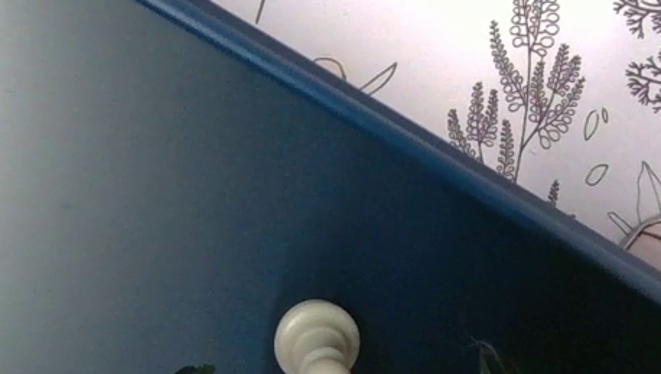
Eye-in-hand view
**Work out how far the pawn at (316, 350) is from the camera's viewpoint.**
0.106 metres.

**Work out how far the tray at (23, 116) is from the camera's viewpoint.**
0.110 metres.

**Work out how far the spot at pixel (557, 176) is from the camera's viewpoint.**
0.122 metres.

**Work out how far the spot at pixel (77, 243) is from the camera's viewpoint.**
0.113 metres.

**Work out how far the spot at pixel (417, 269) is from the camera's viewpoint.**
0.120 metres.

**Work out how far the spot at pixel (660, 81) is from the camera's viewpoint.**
0.122 metres.

